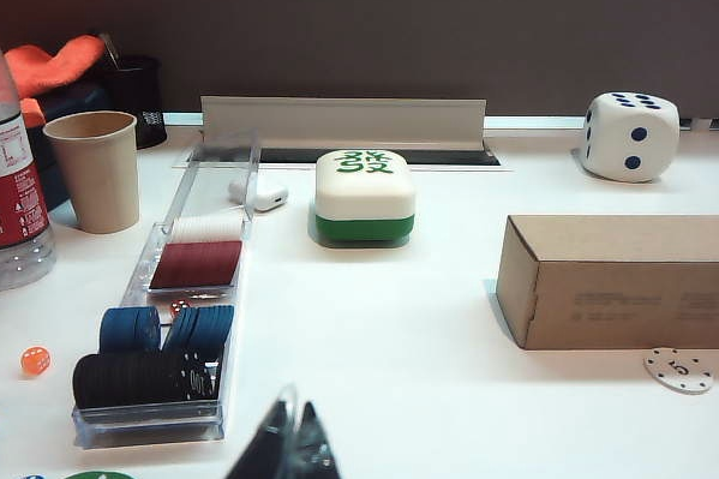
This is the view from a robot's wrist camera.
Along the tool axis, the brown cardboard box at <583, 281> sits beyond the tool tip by twenty-one centimetres.
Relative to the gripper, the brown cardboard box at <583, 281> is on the right.
